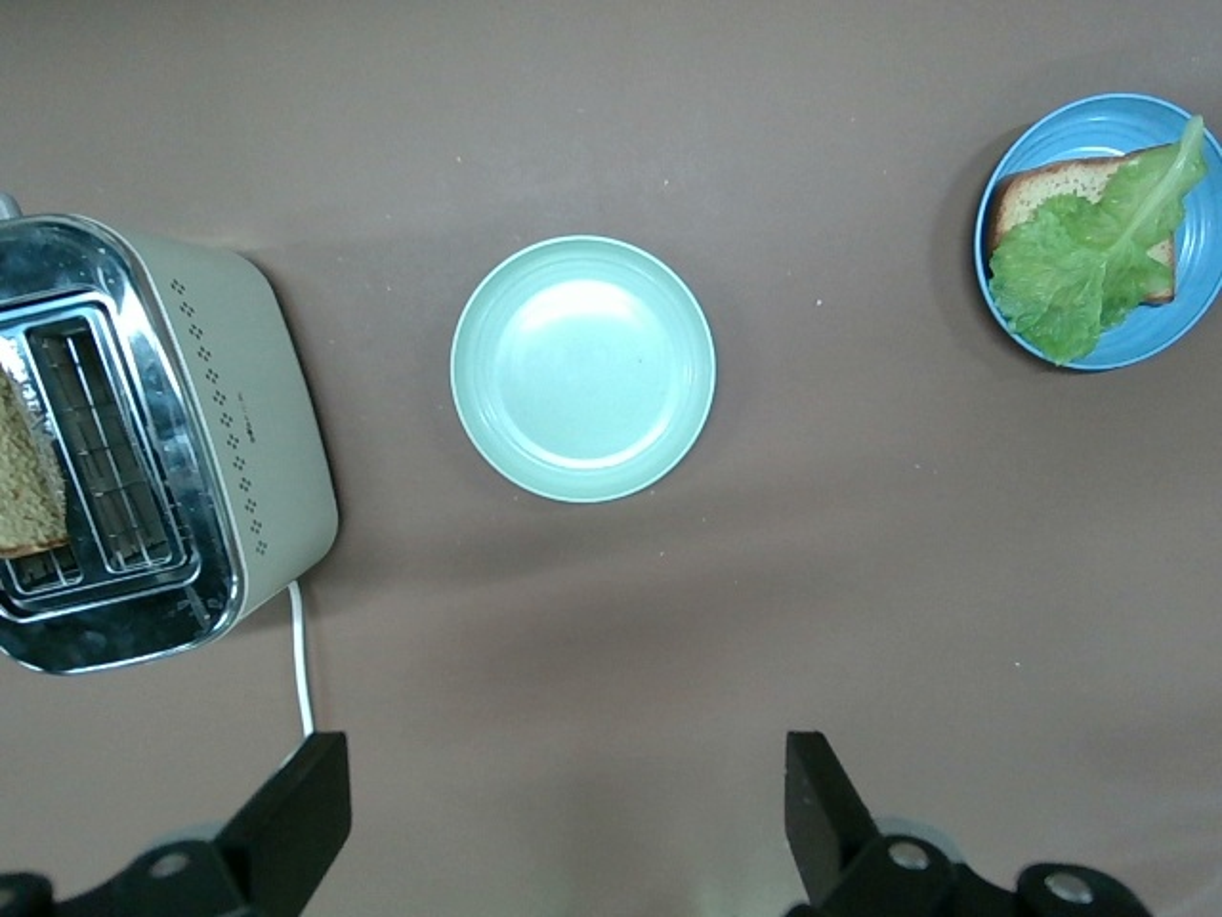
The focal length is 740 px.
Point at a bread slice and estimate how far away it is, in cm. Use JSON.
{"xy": [1075, 176], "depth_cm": 53.7}
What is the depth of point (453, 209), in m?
0.554
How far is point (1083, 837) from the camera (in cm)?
65.3
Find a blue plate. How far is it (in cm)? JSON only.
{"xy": [1100, 125], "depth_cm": 54.7}
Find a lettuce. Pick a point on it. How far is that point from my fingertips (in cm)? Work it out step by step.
Where the fingertips would meet: at (570, 746), depth: about 16.4 cm
Lettuce: at (1072, 268), depth: about 53.1 cm
Forward = object depth - fingertip depth = 53.1 - 16.4 = 36.7 cm
Right of the fingertips: about 34.0 cm
Down from the fingertips: about -20.6 cm
Distance = sqrt(forward^2 + right^2 + down^2) = sqrt(36.7^2 + 34.0^2 + (-20.6)^2) = 54.1 cm
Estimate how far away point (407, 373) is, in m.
0.574
